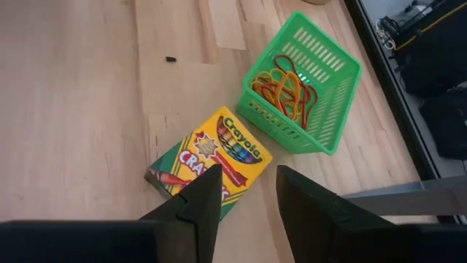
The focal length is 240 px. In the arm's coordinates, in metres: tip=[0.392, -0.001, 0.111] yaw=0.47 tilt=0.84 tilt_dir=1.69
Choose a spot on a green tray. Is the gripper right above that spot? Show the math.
Green tray: pixel (325, 87)
Spot straight below the gripper: (194, 204)
Offset right in the picture ≈ 0.173 m
Offset up in the picture ≈ 0.164 m
Picture right, in the arm's axes = (cos(yaw), sin(yaw)) = (cos(0.47), sin(0.47)) = (0.892, 0.453)
Picture up, in the arm's axes = (-sin(yaw), cos(yaw)) = (-0.453, 0.892)
Move = offset right × picture right + offset up × picture up = 0.173 × (0.892, 0.453) + 0.164 × (-0.453, 0.892) = (0.080, 0.225) m
Target = tip + move = (0.392, -0.001) + (0.080, 0.225) = (0.472, 0.224) m
Distance to move = √(0.080² + 0.225²) = 0.239 m
Lined up (within 0.02 m)? 0.239 ≥ 0.02, so no
